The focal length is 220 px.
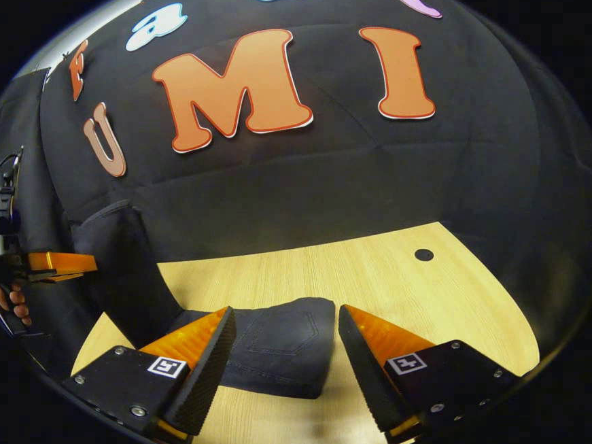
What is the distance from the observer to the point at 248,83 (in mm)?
382

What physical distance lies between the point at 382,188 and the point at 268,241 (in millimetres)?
375

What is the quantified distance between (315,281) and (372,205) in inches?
11.29

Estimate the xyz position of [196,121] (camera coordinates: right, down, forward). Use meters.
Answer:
(-0.233, -0.273, 0.430)

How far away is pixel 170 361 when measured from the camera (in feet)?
0.213

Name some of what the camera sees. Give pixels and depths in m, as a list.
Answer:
- wooden table [389,289]: 0.450 m
- dark jeans [280,350]: 0.319 m

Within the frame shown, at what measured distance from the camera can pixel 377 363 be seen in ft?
0.249

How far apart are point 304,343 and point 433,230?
1.906 ft

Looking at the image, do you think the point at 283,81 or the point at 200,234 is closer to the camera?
the point at 283,81

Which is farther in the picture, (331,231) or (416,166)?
(331,231)

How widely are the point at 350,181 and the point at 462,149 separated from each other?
38.3cm

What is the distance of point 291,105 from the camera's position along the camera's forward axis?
420 mm

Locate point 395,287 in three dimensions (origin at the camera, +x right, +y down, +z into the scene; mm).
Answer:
(232, 172, 449)

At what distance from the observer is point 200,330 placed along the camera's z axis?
10.7 cm

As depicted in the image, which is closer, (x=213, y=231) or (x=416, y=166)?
(x=416, y=166)

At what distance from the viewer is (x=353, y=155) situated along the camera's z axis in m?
0.498

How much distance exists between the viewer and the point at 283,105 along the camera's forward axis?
419 millimetres

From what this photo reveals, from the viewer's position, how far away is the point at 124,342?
0.421 m
